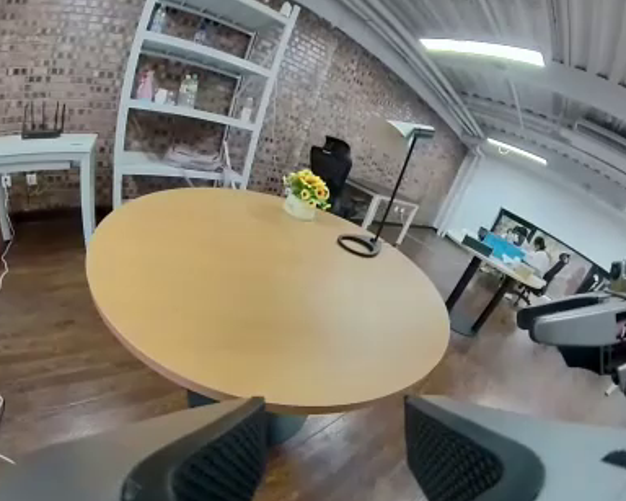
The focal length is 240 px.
- How far away does the spot at (413, 332) sit from the point where this was shot (m)? Number only.
= 0.51
- How far away does the spot at (305, 79) sit from the point where this was shot (m)? Number only.
= 2.46
- How far away does the spot at (509, 330) sit from the point where this was shot (m)? Number only.
= 2.46
